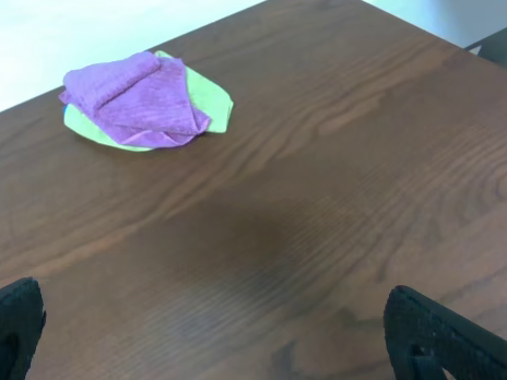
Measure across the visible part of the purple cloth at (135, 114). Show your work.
Actual size ≈ 12.2 cm
Edges: (122, 60), (144, 146)
Size in pixels = √((144 − 122)² + (146 − 60)²) = 89 px
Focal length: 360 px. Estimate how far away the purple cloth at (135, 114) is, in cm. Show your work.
Depth = focal length × actual size ÷ size in pixels = 360 × 12.2 ÷ 89 = 49.3 cm
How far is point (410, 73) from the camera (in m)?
0.503
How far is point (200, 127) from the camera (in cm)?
45.4
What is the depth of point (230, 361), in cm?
30.9
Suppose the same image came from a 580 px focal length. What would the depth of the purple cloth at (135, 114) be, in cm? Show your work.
Depth = focal length × actual size ÷ size in pixels = 580 × 12.2 ÷ 89 = 79.5 cm
